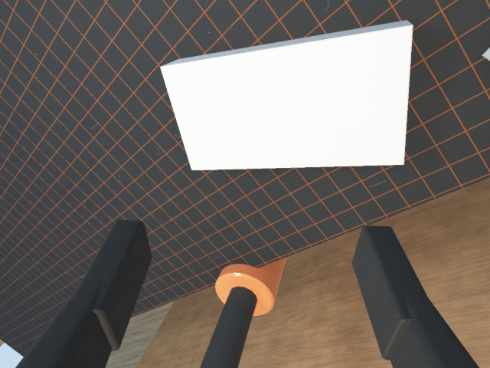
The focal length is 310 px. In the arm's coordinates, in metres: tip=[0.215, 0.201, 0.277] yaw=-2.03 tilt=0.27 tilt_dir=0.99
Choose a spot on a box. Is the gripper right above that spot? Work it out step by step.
Box: at (297, 101)
Where the gripper would land: (314, 93)
Gap right in the image ≈ -0.013 m
Gap up in the image ≈ -0.008 m
Image right, in the arm's axes = (cos(yaw), sin(yaw)) = (cos(-2.03), sin(-2.03)) = (-0.443, -0.896)
Image up, in the arm's axes = (-sin(yaw), cos(yaw)) = (0.896, -0.443)
Move = gap right × image right + gap up × image up = -0.013 × (-0.443, -0.896) + (-0.008) × (0.896, -0.443) = (-0.001, 0.015) m
Target = tip + move = (0.215, 0.201) + (-0.001, 0.015) = (0.214, 0.216) m
Length of the move = √((-0.001)² + 0.015²) = 0.015 m
Lined up (within 0.02 m)? 0.015 < 0.02, so yes
